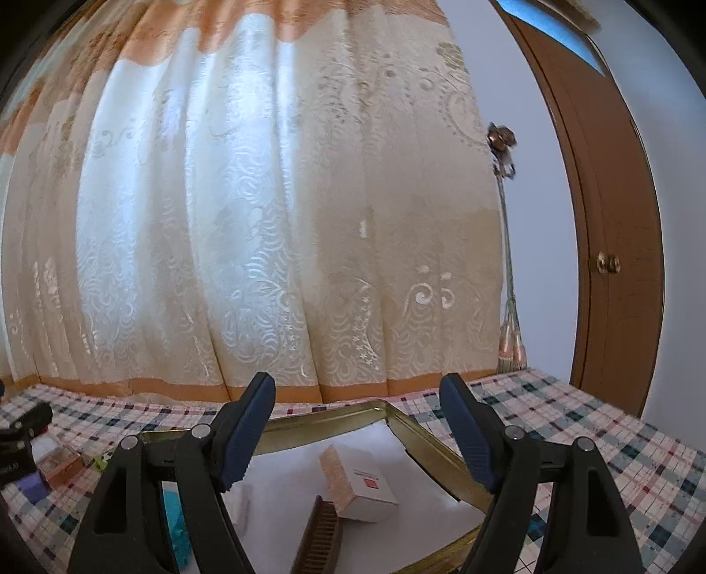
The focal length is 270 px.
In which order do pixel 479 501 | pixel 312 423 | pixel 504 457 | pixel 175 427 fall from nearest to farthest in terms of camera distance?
pixel 504 457 < pixel 479 501 < pixel 312 423 < pixel 175 427

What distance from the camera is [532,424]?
26.6 centimetres

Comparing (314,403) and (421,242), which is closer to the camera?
(421,242)

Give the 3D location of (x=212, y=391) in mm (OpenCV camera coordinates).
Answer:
(-224, 138, 367)

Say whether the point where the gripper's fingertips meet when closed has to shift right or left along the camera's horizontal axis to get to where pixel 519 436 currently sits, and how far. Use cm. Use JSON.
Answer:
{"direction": "right", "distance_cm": 4.9}

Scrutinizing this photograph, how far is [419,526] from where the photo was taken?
153mm

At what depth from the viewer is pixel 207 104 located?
0.292 metres

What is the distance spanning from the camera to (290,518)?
0.549 ft

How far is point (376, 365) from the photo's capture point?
394mm

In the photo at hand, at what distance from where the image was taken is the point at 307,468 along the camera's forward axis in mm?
234

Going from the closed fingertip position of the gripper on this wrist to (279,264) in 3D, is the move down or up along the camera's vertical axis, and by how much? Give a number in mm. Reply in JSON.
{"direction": "up", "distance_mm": 88}

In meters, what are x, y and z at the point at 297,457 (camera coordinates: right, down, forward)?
(-0.062, 0.162, 0.250)

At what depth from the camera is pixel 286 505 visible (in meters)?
0.182

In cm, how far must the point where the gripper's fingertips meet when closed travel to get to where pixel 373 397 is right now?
29.3

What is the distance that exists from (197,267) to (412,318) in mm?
319

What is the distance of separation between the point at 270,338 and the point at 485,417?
330mm

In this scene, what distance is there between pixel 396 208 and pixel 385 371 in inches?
9.38

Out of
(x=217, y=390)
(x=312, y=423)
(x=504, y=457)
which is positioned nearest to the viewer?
(x=504, y=457)

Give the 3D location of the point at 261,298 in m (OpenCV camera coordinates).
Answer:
(-0.126, -0.007, 0.350)

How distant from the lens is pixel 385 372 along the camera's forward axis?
0.400 m

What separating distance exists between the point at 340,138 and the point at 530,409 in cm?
46.2

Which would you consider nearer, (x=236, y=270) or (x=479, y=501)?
(x=479, y=501)

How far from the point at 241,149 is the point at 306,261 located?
18.9 centimetres

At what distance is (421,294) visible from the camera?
0.374 meters

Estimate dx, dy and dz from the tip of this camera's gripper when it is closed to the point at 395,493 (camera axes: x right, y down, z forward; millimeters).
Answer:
(34, 131, 66)

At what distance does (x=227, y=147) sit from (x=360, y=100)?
0.204m

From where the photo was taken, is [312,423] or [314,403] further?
[314,403]
